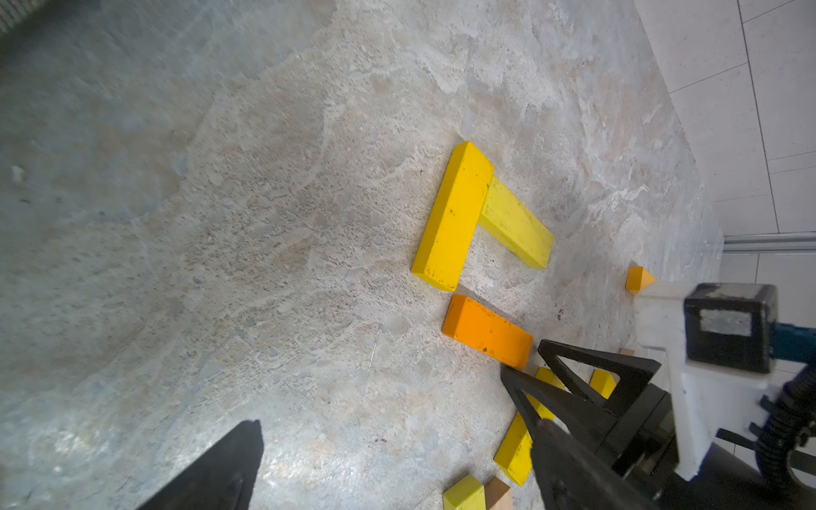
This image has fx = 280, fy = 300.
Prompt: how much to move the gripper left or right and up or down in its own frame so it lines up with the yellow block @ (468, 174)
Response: It's 4.7 centimetres right and 5.5 centimetres up in the gripper's frame.

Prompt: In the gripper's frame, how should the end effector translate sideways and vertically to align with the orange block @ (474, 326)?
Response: The in-plane displacement from the gripper axis to the orange block @ (474, 326) amounts to 5.2 centimetres right and 3.1 centimetres down.

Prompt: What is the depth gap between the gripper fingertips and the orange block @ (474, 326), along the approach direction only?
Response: 9.1 centimetres along the approach axis.

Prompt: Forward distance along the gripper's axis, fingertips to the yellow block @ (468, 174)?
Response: 12.6 centimetres or so.

